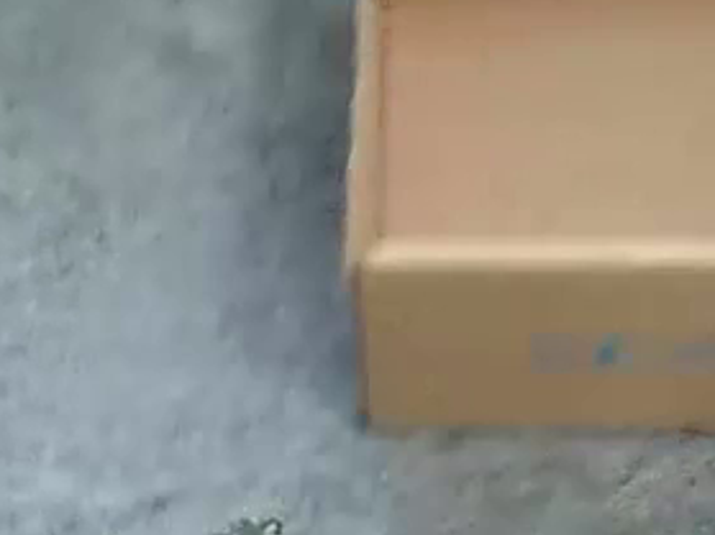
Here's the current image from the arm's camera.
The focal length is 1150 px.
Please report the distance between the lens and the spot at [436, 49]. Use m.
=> 0.319
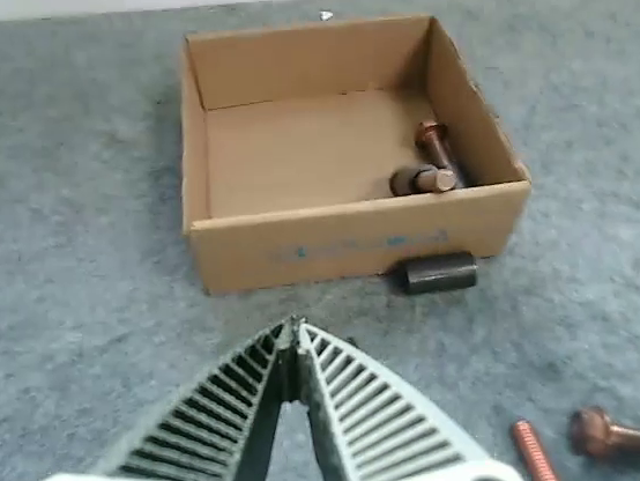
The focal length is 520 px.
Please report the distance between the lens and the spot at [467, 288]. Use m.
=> 0.255
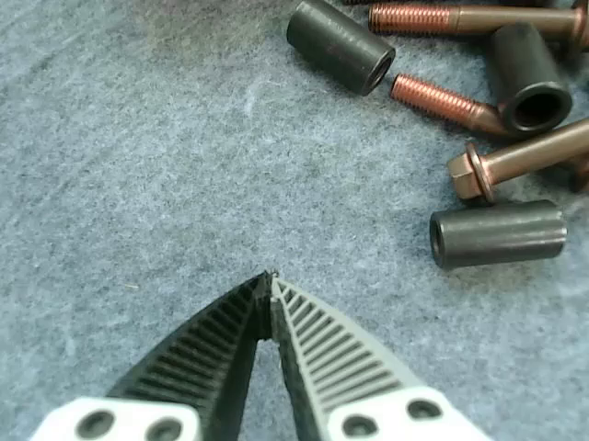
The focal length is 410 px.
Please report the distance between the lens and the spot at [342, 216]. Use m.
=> 0.139
